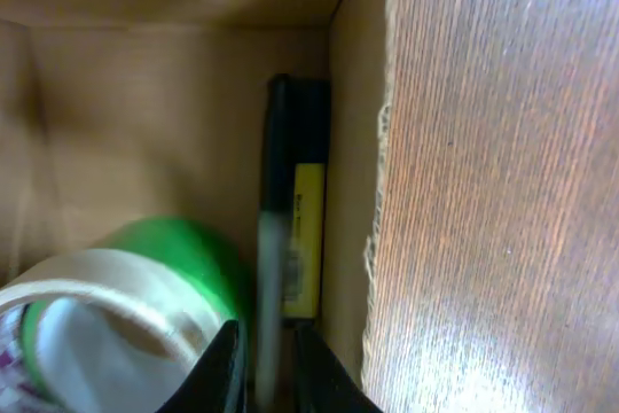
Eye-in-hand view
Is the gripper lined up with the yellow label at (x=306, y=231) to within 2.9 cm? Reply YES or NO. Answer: YES
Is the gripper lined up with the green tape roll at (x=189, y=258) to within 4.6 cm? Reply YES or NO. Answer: YES
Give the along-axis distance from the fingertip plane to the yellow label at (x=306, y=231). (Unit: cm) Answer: around 6.9 cm
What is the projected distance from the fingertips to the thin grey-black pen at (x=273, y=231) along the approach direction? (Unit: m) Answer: around 0.070 m
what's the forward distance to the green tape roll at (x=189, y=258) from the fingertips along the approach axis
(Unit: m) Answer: around 0.053 m
